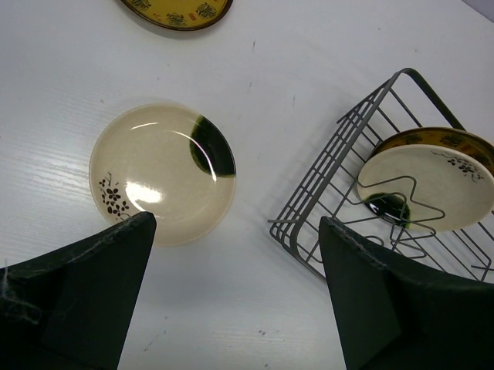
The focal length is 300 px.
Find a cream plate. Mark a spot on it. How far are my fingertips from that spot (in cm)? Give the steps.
Where the fingertips would meet: at (234, 221), depth: about 14.9 cm
Cream plate: at (162, 161), depth: about 33.1 cm
Forward = object depth - fingertip depth = 33.1 - 14.9 = 18.2 cm
Right of the fingertips: about -8.6 cm
Down from the fingertips: about -4.5 cm
Straight-line distance = sqrt(forward^2 + right^2 + down^2) = sqrt(18.2^2 + (-8.6)^2 + (-4.5)^2) = 20.6 cm
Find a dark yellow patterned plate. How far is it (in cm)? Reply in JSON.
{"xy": [174, 15], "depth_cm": 34.4}
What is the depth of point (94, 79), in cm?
31.3
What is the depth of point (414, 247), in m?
0.46
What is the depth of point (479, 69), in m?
0.56
